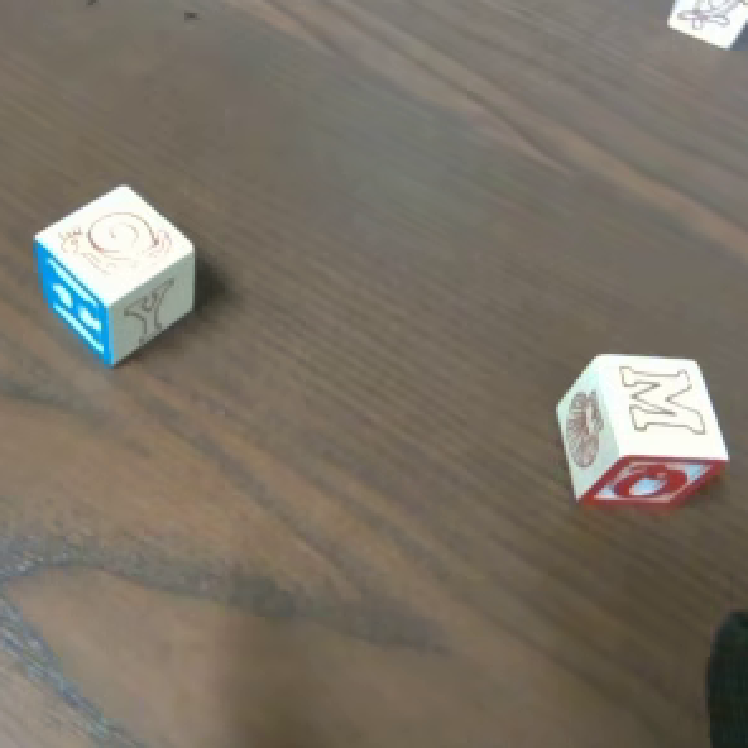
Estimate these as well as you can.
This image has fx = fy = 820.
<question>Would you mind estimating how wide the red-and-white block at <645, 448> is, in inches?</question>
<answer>1.5 inches</answer>
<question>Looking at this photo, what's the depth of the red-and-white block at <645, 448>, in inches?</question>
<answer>7.9 inches</answer>
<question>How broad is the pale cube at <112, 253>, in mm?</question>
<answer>40 millimeters</answer>
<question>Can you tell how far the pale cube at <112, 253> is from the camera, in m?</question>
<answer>0.210 meters</answer>
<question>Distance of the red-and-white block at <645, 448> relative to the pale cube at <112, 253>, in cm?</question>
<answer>14.2 centimeters</answer>
